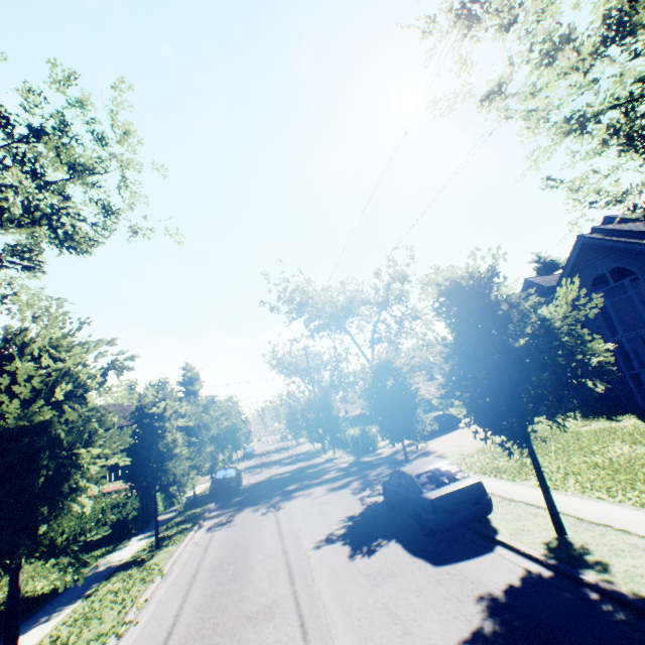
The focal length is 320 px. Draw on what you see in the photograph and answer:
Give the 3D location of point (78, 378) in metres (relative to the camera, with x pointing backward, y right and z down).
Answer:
(-7.38, -5.59, 1.28)

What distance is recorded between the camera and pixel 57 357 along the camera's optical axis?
7.64m

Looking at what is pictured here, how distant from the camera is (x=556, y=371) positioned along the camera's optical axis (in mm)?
7395

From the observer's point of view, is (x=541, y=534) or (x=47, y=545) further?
(x=541, y=534)

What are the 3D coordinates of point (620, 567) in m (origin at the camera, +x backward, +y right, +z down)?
(-5.73, 5.29, 4.36)

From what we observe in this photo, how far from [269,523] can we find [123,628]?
21.9 feet

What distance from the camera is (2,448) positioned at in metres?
5.71

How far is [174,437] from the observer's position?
46.2 ft

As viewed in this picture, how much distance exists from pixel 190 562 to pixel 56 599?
3.83 meters

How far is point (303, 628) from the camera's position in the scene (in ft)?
20.0

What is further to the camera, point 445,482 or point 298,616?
point 445,482

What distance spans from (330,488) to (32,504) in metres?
14.5

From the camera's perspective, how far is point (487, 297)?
866cm

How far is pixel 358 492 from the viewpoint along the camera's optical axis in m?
15.5

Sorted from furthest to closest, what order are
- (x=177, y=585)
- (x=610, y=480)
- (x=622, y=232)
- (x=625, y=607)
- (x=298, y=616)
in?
(x=622, y=232), (x=610, y=480), (x=177, y=585), (x=298, y=616), (x=625, y=607)

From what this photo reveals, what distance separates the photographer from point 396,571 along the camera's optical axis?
741 cm

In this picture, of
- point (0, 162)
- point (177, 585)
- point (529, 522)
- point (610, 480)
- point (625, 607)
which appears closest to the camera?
point (625, 607)

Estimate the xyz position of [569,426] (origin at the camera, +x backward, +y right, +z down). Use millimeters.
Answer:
(-17500, 13426, 5660)

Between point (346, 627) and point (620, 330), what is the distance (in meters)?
18.1

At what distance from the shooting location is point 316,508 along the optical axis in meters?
14.2

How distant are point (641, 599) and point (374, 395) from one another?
1257 cm

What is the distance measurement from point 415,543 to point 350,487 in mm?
8607

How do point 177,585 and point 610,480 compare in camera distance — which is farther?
point 610,480
